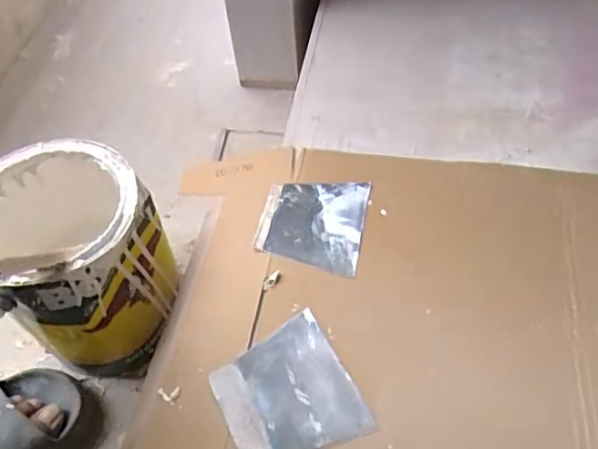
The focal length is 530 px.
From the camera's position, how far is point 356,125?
604 millimetres

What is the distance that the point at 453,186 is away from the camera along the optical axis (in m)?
0.530

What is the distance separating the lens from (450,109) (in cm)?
63.5

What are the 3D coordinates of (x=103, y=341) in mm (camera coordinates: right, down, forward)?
(-199, 119, 549)

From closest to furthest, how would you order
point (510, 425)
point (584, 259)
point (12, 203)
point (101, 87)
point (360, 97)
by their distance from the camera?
point (510, 425)
point (584, 259)
point (12, 203)
point (360, 97)
point (101, 87)

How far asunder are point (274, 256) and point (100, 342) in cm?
20.6

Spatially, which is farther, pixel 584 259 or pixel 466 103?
pixel 466 103

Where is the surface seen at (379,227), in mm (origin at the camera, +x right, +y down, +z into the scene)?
(79, 3, 519)

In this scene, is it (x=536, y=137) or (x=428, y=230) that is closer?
(x=428, y=230)

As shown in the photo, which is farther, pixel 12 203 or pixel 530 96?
pixel 530 96

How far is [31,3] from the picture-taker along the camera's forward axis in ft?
3.323

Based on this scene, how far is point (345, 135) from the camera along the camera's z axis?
23.72 inches

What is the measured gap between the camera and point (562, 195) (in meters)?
0.527

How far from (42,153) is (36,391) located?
0.248m

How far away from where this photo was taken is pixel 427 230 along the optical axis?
502 millimetres

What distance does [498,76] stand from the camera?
2.166 feet

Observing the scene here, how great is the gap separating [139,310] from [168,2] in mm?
752

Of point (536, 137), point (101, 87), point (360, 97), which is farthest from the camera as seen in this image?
point (101, 87)

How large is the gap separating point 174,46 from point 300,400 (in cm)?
75.2

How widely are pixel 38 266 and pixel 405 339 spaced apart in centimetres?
30.9

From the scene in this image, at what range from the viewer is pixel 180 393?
0.437 m

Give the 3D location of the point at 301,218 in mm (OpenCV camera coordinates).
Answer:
(2, -6, 533)

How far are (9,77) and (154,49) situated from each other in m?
0.248
